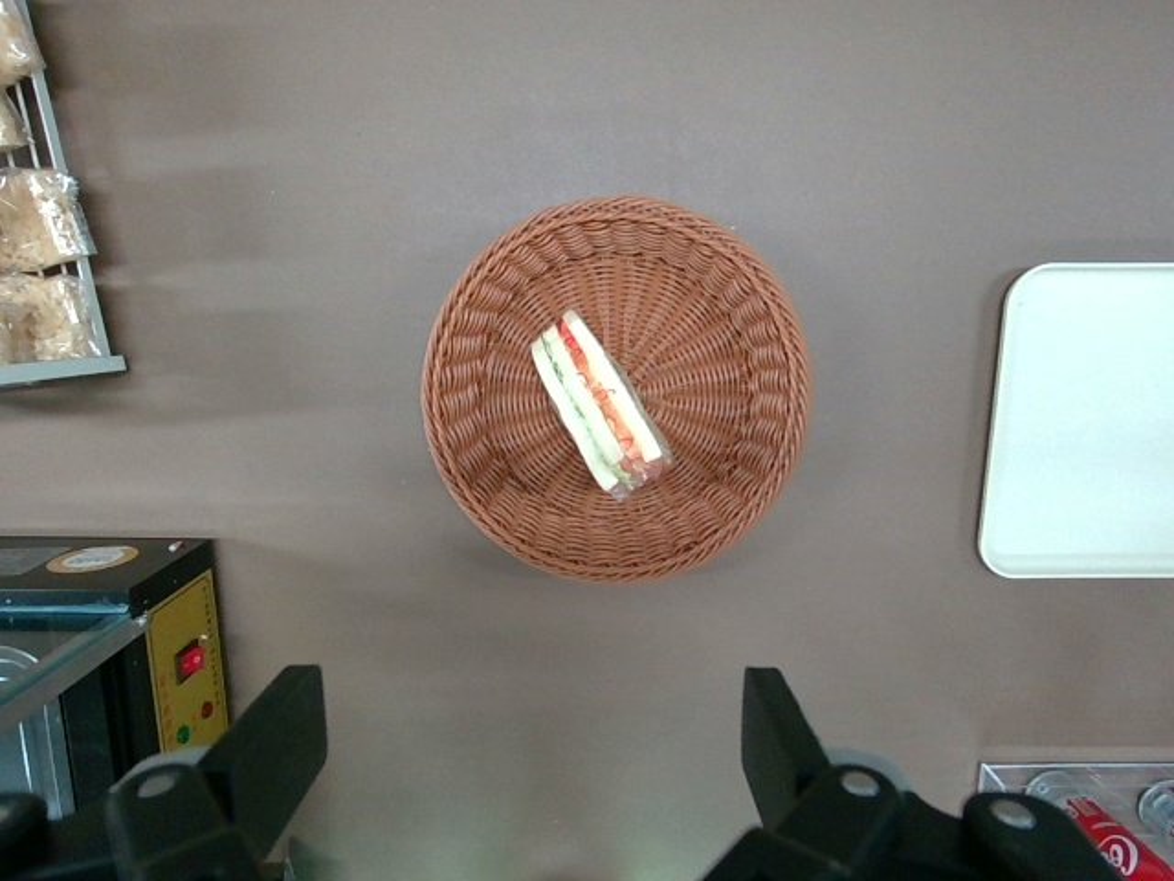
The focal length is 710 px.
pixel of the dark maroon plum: no dark maroon plum in this image
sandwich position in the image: (597,406)
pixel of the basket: (734,276)
